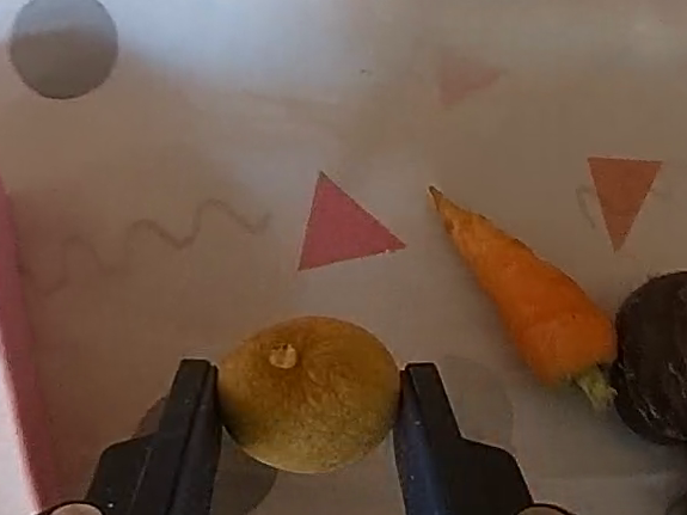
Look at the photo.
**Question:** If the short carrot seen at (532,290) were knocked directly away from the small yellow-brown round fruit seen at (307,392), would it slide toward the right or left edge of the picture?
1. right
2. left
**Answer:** 1

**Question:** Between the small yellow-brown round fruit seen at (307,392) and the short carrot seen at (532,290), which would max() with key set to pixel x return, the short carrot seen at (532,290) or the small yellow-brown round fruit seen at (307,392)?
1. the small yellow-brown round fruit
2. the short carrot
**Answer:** 2

